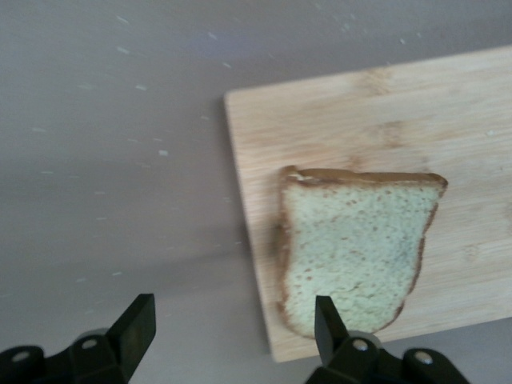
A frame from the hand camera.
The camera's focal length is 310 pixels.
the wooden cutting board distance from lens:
8 in
